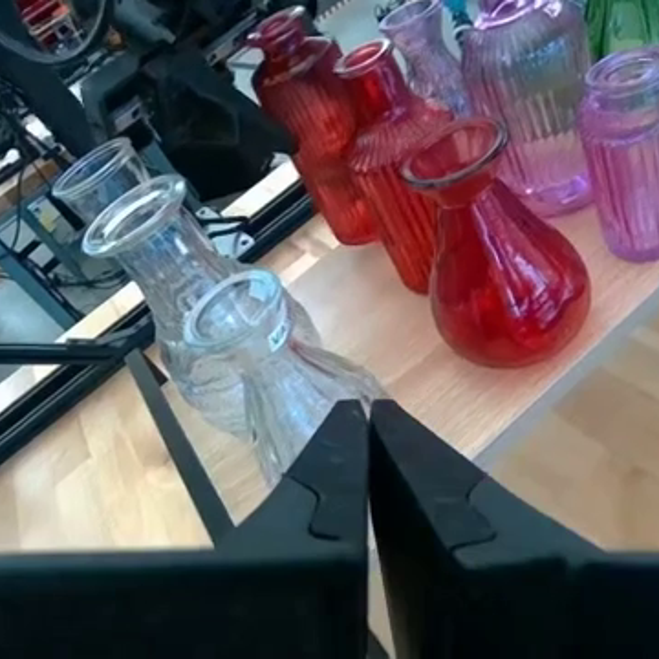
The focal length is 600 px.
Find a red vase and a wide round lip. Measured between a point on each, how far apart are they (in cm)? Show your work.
Red vase: pixel (509, 282), depth ≈ 24.1 cm
Wide round lip: pixel (423, 183), depth ≈ 21.9 cm
Difference in the image plane ≈ 5.2 cm
Depth difference = 24.1 - 21.9 = 2.2 cm
Distance = sqrt(difference in the image plane^2 + depth difference^2) = sqrt(5.2^2 + 2.2^2) = 5.6 cm
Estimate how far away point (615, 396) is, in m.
0.400
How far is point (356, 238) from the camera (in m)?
0.367
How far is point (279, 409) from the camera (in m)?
0.212
